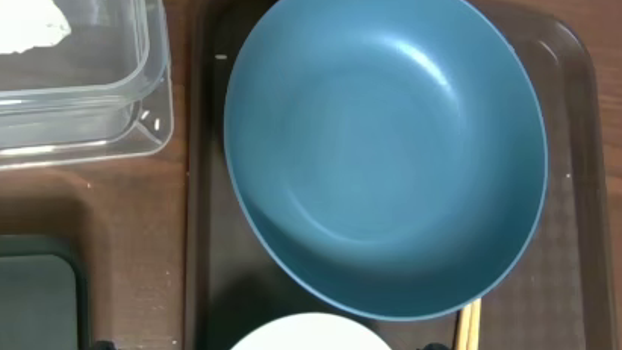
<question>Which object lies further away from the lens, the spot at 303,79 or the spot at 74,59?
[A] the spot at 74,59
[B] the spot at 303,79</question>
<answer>[B] the spot at 303,79</answer>
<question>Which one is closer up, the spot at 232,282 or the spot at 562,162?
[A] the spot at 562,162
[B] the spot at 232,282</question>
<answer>[B] the spot at 232,282</answer>
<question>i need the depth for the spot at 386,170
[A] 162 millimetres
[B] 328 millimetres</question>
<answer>[B] 328 millimetres</answer>
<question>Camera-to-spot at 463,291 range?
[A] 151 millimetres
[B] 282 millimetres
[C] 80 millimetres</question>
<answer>[B] 282 millimetres</answer>
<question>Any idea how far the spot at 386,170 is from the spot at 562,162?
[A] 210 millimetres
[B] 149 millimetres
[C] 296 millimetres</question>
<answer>[B] 149 millimetres</answer>
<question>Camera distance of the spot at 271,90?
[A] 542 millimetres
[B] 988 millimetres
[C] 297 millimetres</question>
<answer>[C] 297 millimetres</answer>
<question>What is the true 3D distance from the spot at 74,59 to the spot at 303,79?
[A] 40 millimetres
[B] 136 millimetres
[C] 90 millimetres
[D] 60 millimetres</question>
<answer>[B] 136 millimetres</answer>
